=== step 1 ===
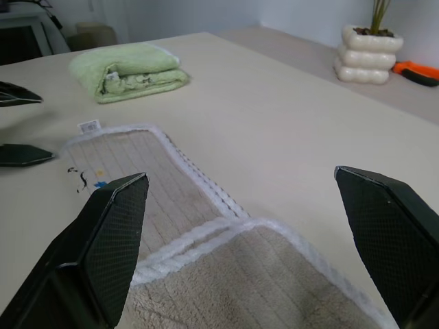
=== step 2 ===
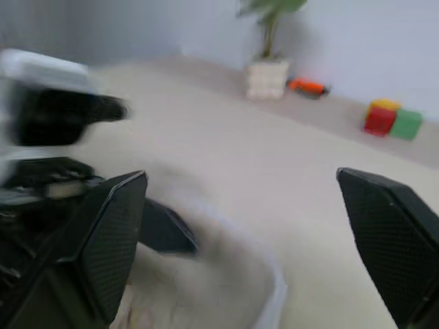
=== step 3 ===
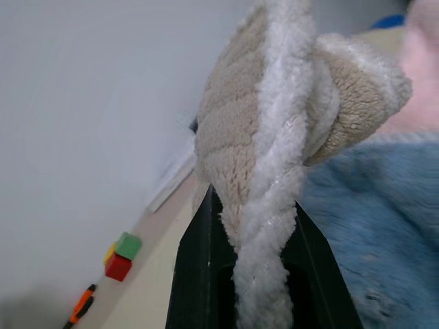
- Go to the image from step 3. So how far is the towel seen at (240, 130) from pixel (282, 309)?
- Approximately 42 mm.
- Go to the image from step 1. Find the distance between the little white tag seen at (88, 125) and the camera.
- It's about 349 mm away.
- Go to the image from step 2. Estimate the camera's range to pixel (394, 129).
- Estimated at 473 mm.
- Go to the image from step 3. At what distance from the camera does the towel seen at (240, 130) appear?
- Estimated at 69 mm.
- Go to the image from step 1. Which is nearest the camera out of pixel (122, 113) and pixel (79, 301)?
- Pixel (79, 301) is in front.
